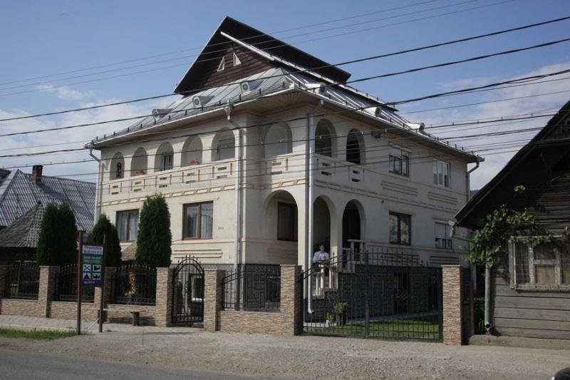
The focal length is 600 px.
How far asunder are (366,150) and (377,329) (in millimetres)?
9806

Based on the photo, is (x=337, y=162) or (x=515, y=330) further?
(x=337, y=162)

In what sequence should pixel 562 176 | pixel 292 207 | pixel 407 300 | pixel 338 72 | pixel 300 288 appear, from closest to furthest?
pixel 562 176
pixel 300 288
pixel 407 300
pixel 292 207
pixel 338 72

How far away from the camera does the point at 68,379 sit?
32.6ft

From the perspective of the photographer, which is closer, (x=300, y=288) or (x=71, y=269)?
(x=300, y=288)

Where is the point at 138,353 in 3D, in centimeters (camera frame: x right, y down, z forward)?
(-339, 378, 1380)

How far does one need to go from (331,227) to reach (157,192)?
8275 mm

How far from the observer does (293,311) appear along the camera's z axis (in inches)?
627

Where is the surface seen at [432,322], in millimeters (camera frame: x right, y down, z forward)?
(4658, 4175, 18766)

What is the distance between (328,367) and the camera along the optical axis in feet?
38.8

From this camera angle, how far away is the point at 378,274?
769 inches

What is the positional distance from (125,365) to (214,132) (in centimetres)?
1291

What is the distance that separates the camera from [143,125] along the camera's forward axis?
2714cm

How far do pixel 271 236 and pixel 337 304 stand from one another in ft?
19.0

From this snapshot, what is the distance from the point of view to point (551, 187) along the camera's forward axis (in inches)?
541

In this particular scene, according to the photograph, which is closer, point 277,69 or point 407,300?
point 407,300

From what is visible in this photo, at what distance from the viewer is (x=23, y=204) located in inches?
1492

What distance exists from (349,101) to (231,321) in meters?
11.1

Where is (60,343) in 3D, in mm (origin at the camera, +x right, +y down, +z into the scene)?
(-5815, 3981, 15406)

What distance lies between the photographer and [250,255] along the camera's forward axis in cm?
2219

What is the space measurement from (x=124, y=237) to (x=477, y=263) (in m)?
18.1

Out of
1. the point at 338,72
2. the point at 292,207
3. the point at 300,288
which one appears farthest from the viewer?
the point at 338,72

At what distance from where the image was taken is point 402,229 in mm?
26203
